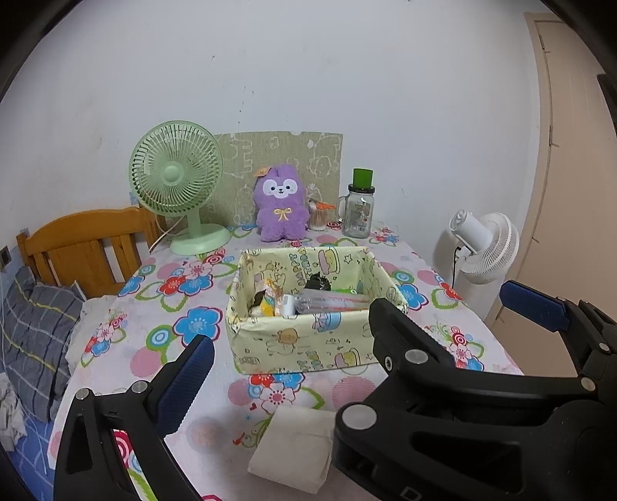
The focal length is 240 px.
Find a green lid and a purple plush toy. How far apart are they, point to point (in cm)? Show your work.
Green lid: pixel (363, 176), depth ≈ 55.7 cm
Purple plush toy: pixel (279, 192), depth ≈ 57.9 cm
Difference across the image ≈ 21.4 cm
Depth difference = 57.9 − 55.7 = 2.2 cm
Straight-line distance = √(difference across the image² + depth difference²) = √(21.4² + 2.2²) = 21.5 cm
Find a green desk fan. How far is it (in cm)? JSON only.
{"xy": [176, 162], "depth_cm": 37.9}
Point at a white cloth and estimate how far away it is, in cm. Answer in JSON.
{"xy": [292, 454], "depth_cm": 16.1}
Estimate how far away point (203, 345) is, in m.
0.098
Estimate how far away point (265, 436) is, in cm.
18.1
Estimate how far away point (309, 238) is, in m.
0.617
